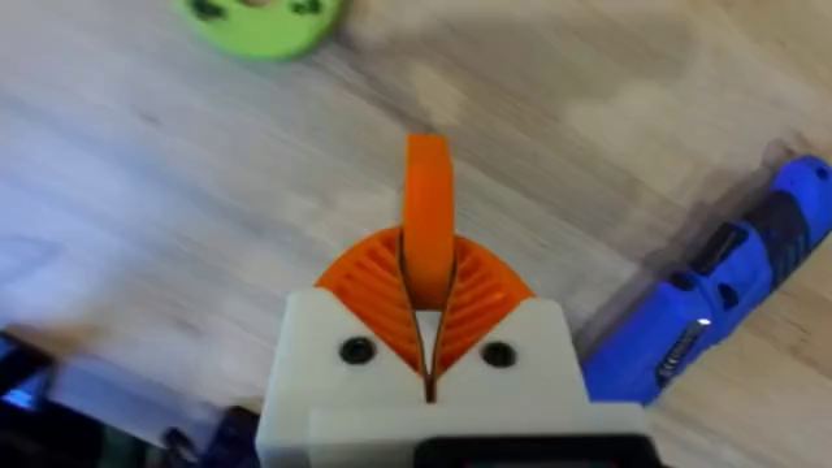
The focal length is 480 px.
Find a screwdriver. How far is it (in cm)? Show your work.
Position in the image: (728, 281)
Edge pixels: (690, 260), (744, 318)
Apparent span = sqrt((744 - 690)^2 + (318 - 260)^2) = 79 px
Physical span ≈ 4.8 cm
Distance from the camera = focal length * physical span / apparent span = 480 * 4.8 / 79 = 29.2 cm
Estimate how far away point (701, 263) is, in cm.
29.4
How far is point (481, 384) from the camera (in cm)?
13.0
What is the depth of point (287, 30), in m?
0.252
